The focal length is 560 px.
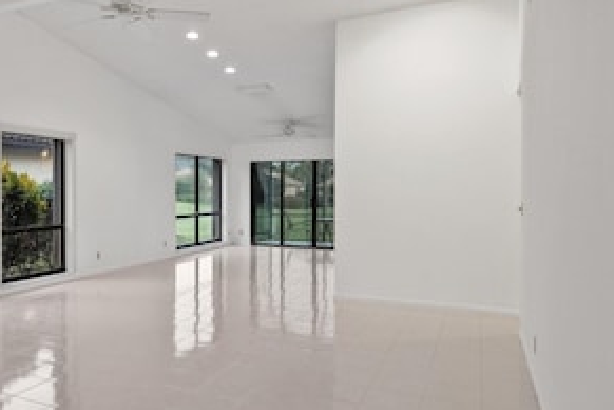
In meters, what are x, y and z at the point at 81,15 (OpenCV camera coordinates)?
(-2.87, -2.42, 6.68)

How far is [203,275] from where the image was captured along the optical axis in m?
8.74

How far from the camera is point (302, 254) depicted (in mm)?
12144

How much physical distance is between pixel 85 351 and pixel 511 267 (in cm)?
455

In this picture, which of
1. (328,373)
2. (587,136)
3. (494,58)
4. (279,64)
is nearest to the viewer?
(587,136)

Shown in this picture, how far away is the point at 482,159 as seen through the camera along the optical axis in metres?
6.75

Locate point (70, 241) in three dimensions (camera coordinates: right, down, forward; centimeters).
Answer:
(-351, 56, 781)

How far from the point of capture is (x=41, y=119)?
714cm

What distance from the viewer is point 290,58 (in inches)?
334

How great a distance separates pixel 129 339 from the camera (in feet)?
16.1

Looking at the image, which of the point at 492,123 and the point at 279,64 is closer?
the point at 492,123

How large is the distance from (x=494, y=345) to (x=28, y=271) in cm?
566

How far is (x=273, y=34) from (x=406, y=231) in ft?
9.98

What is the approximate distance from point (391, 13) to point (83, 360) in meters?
5.18

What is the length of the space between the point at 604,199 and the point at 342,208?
5185 mm

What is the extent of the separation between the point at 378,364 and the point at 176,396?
1722 millimetres

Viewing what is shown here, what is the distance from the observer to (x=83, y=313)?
5819mm

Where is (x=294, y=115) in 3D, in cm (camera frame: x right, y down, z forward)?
(-37, -184, 1178)

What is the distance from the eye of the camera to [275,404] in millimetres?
3640

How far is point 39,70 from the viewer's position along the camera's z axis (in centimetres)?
708

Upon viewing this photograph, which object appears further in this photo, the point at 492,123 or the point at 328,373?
the point at 492,123

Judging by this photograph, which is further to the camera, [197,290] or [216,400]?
[197,290]

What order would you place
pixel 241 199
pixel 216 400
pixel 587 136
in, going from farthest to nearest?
pixel 241 199, pixel 216 400, pixel 587 136
